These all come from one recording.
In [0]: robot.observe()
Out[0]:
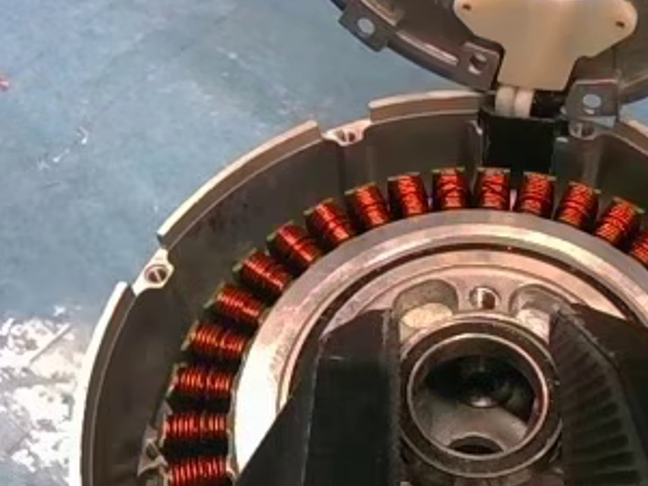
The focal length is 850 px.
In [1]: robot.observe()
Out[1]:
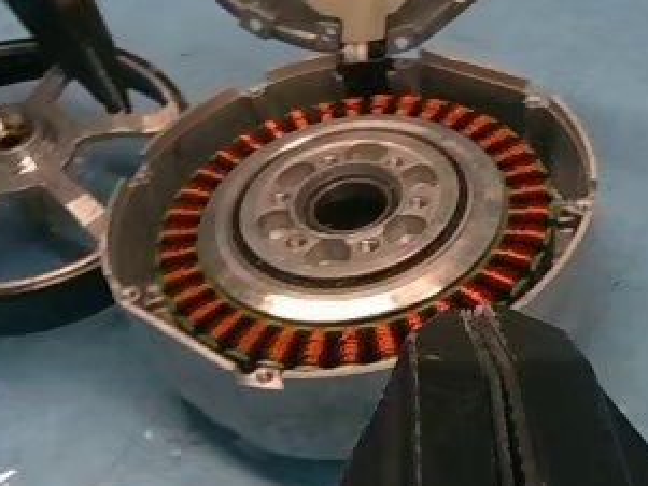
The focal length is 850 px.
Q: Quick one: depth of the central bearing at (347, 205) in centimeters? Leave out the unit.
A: 17.8
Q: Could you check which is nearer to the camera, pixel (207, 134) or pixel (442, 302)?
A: pixel (442, 302)
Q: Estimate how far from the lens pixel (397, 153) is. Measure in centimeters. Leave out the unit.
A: 17.7
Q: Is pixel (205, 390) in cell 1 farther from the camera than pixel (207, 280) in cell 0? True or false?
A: True
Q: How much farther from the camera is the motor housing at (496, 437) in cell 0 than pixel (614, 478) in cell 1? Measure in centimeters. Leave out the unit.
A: 3.5
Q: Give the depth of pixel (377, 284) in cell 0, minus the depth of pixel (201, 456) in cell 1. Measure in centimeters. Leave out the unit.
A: -5.6
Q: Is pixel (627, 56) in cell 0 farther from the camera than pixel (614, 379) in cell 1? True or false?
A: False
